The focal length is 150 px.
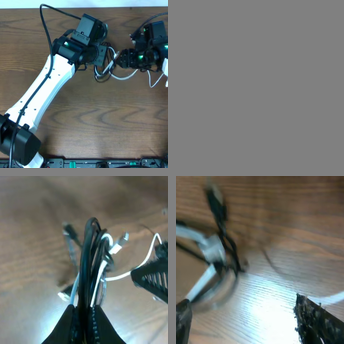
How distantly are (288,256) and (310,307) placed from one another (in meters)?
0.141

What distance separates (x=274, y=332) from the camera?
0.241 m

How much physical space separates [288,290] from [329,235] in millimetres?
91

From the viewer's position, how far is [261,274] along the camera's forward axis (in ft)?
0.776

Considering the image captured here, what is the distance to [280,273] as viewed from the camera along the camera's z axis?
0.743 feet

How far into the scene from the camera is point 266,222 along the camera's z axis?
0.224 meters

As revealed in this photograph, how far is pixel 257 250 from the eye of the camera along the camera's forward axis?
23.4cm

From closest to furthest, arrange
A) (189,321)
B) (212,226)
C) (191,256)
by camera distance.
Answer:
(189,321) → (212,226) → (191,256)

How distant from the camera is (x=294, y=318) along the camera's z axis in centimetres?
22.8

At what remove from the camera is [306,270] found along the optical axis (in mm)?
214

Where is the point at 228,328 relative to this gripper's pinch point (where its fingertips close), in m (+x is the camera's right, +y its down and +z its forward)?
(-0.045, 0.090, 0.178)

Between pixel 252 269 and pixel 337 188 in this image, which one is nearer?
pixel 337 188

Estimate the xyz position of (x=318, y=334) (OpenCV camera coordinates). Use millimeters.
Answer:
(26, 33, 71)

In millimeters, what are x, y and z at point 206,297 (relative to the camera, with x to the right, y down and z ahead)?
(-103, 72, 281)

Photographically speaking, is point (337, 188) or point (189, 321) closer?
point (189, 321)

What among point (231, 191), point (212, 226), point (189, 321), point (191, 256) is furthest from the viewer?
point (191, 256)

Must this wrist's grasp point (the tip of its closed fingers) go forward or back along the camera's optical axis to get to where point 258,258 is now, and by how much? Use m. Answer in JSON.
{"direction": "forward", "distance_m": 0.141}

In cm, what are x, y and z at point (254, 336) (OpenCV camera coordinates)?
(-1.0, 12.9, 25.5)

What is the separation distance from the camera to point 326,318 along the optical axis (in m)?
0.071

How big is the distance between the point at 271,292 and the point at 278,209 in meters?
0.121

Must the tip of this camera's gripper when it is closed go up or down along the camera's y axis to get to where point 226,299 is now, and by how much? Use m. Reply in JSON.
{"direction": "down", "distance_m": 0.036}

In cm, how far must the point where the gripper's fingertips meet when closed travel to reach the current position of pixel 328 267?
15.0

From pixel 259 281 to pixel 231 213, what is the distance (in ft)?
0.385

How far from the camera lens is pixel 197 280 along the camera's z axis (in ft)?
0.931

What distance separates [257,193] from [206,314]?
0.775ft

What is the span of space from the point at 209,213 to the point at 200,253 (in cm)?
7.6
